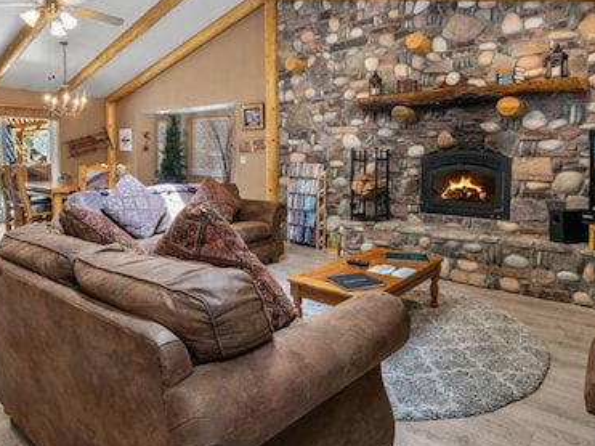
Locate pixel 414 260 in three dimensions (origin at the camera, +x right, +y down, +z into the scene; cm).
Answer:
(86, 27, 340)

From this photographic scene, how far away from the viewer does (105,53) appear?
273 inches

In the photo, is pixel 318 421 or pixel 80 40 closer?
pixel 318 421

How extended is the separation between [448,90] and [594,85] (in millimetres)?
1227

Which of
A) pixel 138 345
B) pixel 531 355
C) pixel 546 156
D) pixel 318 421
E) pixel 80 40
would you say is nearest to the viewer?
pixel 138 345

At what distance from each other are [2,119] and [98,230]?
24.6 ft

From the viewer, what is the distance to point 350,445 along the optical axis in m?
1.66

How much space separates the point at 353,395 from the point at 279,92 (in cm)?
515

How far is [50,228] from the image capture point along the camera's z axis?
214cm

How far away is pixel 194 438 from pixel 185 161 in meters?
8.13

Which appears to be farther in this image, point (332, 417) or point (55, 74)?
point (55, 74)

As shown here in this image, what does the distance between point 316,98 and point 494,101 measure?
2230 millimetres

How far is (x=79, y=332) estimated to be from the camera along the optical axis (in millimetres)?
1414

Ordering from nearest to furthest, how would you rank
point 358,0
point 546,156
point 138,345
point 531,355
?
1. point 138,345
2. point 531,355
3. point 546,156
4. point 358,0

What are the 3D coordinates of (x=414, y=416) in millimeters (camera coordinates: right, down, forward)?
(557, 914, 2268)

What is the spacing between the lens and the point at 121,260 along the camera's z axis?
1.47 m

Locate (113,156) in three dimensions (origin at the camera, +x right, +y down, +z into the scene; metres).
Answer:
(-3.75, -1.37, 8.95)

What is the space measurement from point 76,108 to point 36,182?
2.61 metres

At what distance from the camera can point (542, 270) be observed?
394 centimetres

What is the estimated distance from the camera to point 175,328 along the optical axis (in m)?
1.17

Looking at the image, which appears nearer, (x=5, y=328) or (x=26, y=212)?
(x=5, y=328)

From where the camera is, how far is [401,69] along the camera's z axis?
505 cm

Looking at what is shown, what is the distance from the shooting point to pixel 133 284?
130cm
